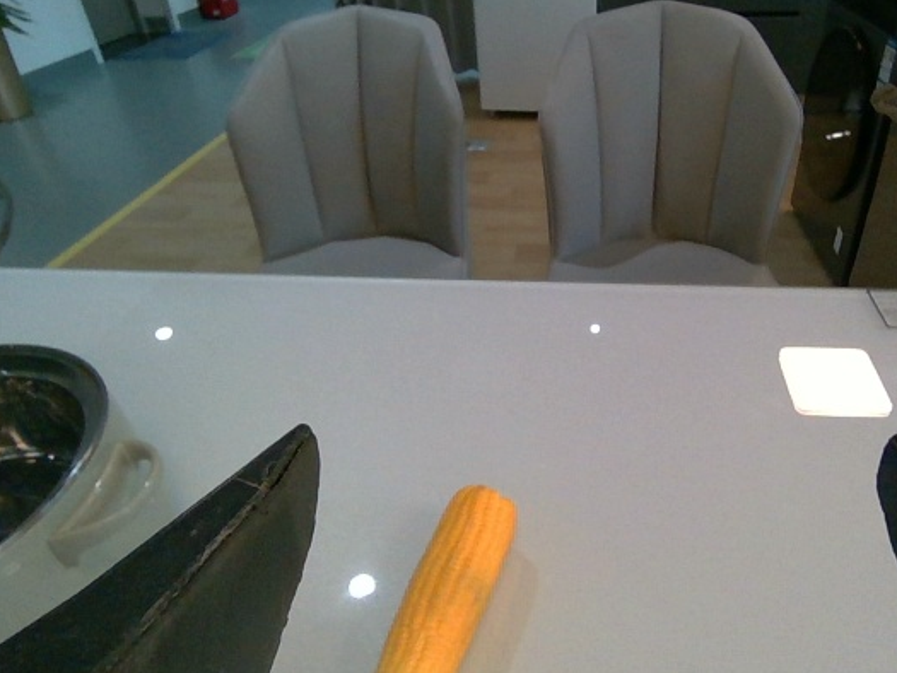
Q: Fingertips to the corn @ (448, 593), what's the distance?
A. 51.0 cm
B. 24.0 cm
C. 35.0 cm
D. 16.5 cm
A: C.
